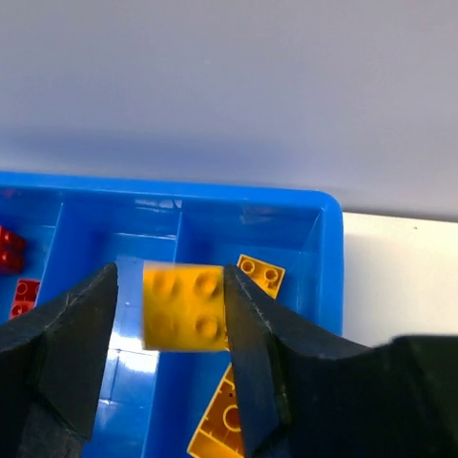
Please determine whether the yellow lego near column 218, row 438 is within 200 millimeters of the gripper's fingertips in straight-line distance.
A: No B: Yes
B: Yes
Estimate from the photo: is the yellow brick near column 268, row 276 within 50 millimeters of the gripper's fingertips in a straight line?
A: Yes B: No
B: No
